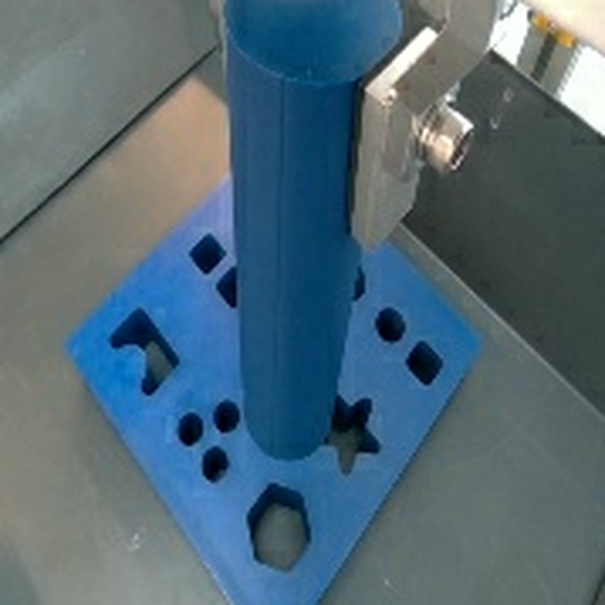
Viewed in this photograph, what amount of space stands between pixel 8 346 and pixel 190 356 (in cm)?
17.6

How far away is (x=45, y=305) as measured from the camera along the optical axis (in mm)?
463

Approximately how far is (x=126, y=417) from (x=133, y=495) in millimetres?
59

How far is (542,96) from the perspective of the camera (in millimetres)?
376

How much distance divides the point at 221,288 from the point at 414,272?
15.7 cm

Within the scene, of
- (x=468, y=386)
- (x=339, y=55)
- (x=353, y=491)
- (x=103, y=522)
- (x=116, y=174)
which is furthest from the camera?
(x=116, y=174)

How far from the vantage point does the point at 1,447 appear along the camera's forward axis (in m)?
0.420

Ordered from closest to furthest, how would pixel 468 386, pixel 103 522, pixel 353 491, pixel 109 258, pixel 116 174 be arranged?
pixel 353 491, pixel 103 522, pixel 468 386, pixel 109 258, pixel 116 174

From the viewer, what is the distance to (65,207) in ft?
1.634

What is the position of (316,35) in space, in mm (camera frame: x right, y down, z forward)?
(3, -43, 111)

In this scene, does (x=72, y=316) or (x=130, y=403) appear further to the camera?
(x=72, y=316)

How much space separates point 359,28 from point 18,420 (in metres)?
0.416

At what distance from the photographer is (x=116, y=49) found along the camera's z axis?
51.7 cm

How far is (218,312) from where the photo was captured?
41.2 centimetres

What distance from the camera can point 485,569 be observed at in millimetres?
403

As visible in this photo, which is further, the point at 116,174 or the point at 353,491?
the point at 116,174

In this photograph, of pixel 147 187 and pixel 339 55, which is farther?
pixel 147 187

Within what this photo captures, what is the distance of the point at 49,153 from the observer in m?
0.492

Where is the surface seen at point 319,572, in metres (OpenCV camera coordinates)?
(0.011, 0.131, 0.351)

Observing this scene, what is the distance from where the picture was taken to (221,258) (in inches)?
17.59

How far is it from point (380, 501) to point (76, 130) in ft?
1.255

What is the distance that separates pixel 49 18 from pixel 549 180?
0.456m

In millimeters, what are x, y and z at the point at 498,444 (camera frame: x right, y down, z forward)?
(159, 86, 436)
